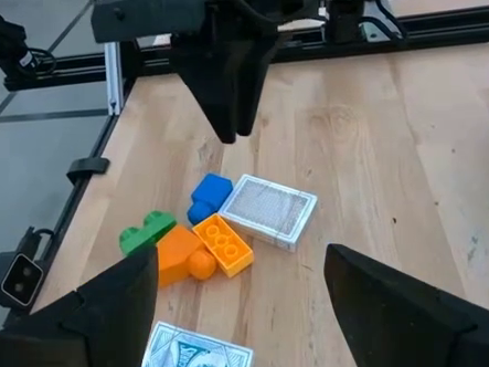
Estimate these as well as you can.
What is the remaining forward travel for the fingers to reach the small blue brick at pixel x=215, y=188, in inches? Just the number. 11.1
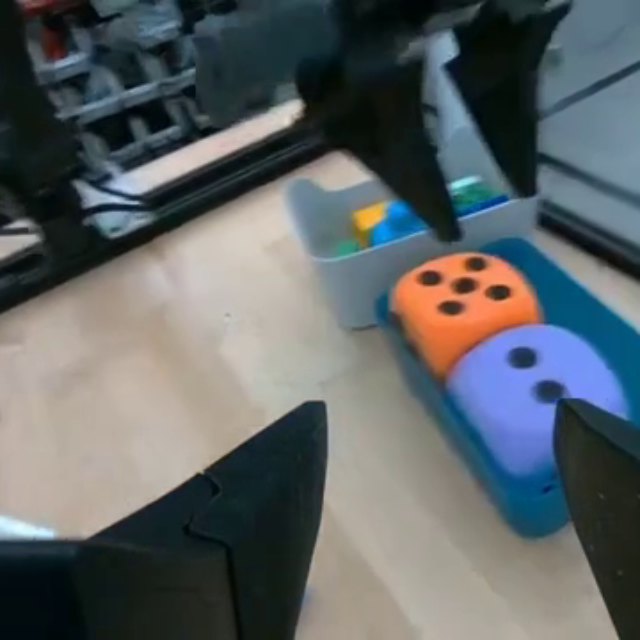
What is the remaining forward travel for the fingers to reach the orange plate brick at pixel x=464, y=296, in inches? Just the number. 9.9
